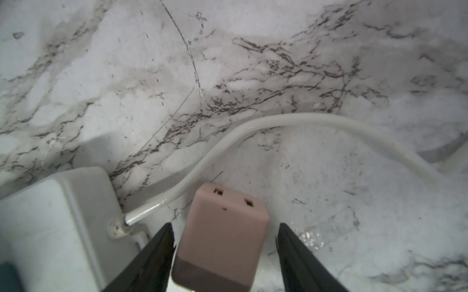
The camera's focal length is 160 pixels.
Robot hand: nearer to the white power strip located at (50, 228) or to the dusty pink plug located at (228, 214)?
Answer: The dusty pink plug
